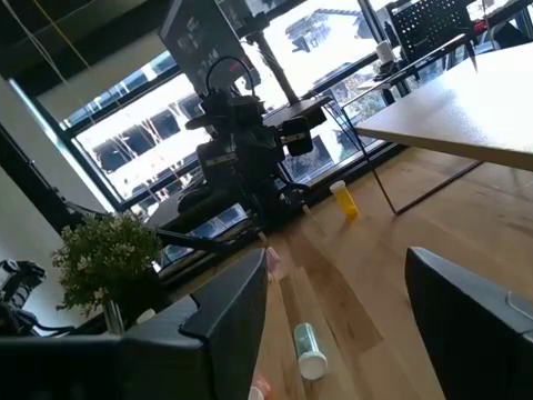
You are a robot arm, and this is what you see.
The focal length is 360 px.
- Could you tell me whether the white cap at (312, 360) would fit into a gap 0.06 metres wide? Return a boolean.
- true
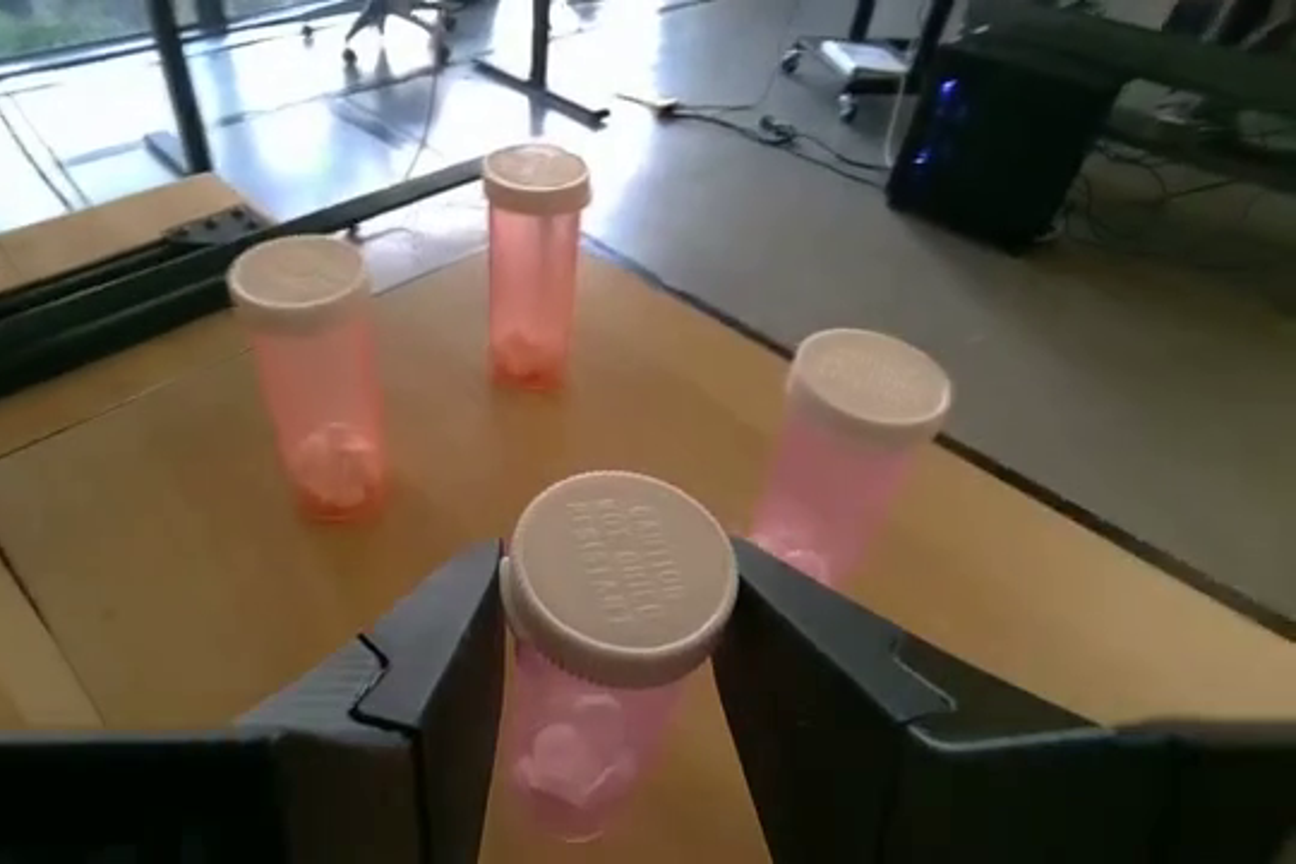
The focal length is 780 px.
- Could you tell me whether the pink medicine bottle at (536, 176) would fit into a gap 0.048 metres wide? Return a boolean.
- true
